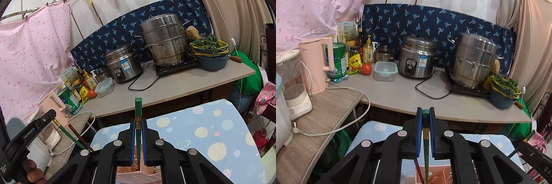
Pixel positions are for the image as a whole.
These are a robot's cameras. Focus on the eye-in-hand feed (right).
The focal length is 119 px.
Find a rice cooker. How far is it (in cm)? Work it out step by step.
Pixel: (416, 60)
Opposite edges: (415, 78), (420, 37)
Apparent size = √((420 − 415)² + (78 − 37)²) = 41 px
Physical size ≈ 26.1 cm
Distance = focal length × physical size ÷ apparent size = 119 × 26.1 ÷ 41 = 75.8 cm
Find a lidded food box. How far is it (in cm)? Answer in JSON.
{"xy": [385, 71], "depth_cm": 66.2}
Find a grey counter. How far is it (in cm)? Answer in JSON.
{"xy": [464, 106], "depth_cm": 60.3}
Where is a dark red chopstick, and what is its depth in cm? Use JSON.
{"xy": [421, 176], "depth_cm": 17.6}
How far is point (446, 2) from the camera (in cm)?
90.5
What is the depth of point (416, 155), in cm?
6.3
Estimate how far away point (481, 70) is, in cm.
64.5
